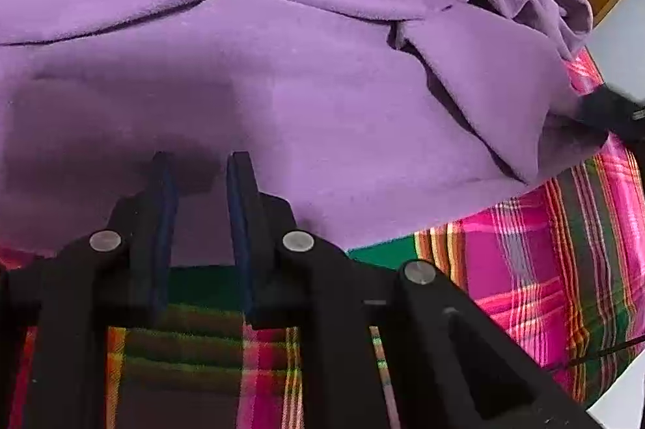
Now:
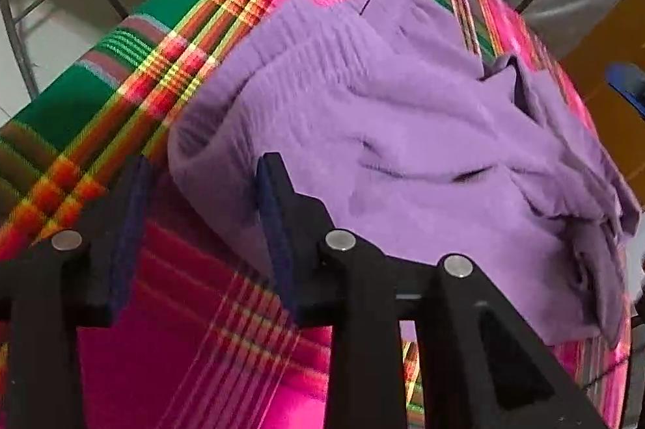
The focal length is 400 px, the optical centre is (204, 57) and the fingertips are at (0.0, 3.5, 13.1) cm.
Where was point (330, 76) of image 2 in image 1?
out of view
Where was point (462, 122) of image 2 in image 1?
out of view
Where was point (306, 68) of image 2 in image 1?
out of view
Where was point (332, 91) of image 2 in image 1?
out of view
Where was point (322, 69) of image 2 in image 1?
out of view
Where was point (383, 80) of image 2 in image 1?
out of view
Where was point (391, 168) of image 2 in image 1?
[18, 37]
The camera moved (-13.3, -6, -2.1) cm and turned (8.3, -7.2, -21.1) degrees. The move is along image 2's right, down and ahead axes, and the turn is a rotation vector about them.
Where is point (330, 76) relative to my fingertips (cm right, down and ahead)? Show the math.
Same point in image 1: out of view, so can't triangulate
Depth by eye ≈ 17.1 cm
Right of the camera ≈ 5.6 cm
Down from the camera ≈ 0.8 cm
From the fingertips = (right, down, depth) - fingertips = (5.6, 0.8, 17.1) - (0.0, 3.5, 13.1) = (5.6, -2.7, 4.0) cm
Would the fingertips close on that exact spot? no
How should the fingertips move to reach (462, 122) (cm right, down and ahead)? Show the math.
Same point in image 1: out of view, so can't triangulate
Depth by eye ≈ 19.1 cm
Right of the camera ≈ 14.6 cm
Down from the camera ≈ 3.7 cm
From the fingertips = (right, down, depth) - fingertips = (14.6, 3.7, 19.1) - (0.0, 3.5, 13.1) = (14.6, 0.2, 6.0) cm
Would the fingertips close on that exact spot? no
